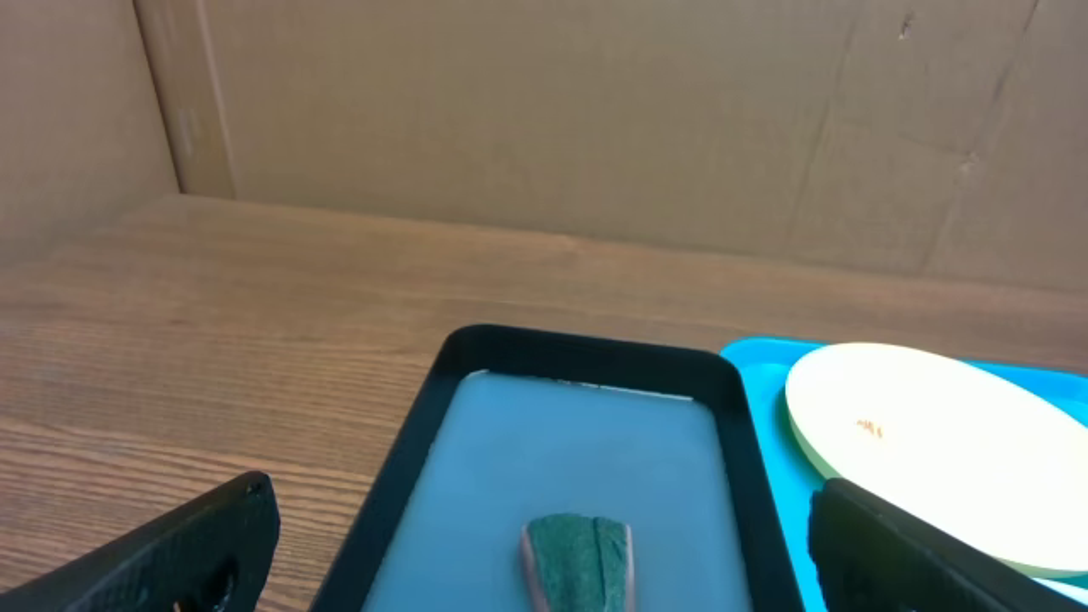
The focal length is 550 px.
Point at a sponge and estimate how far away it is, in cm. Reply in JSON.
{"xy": [578, 561], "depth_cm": 23.7}
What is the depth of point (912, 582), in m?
0.071
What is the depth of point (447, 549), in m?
0.265
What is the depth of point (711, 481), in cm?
31.0
